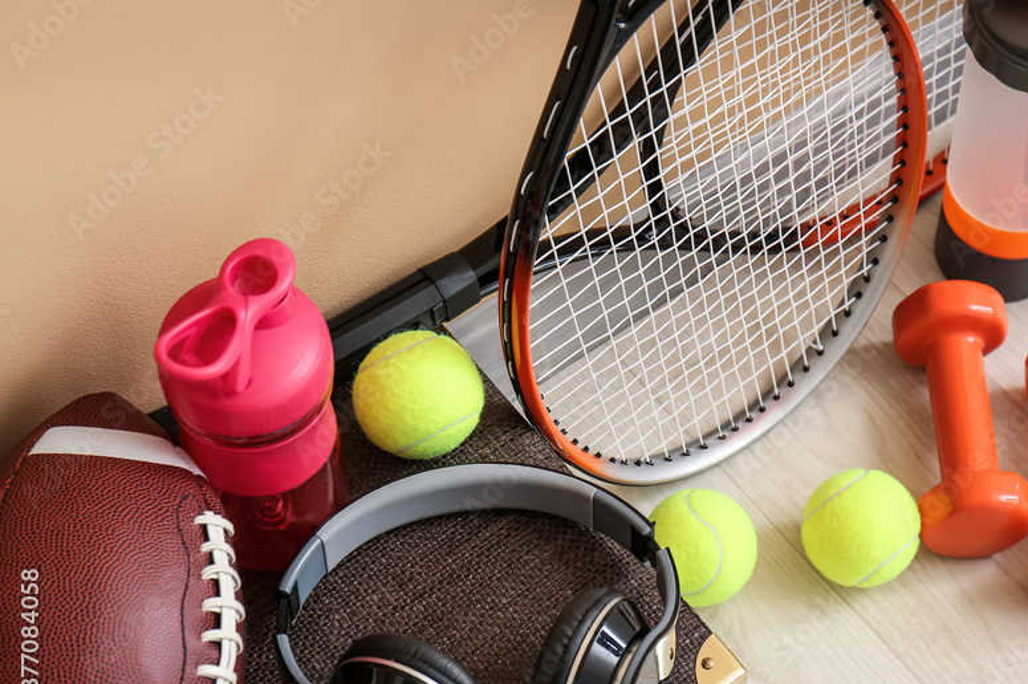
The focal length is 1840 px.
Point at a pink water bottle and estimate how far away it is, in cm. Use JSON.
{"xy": [256, 399], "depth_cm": 78.4}
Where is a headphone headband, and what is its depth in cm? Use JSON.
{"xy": [439, 504], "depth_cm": 92.0}
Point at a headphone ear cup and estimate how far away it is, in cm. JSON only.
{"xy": [567, 662], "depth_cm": 78.6}
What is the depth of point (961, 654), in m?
1.008
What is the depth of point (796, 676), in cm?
99.8
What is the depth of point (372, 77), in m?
0.888
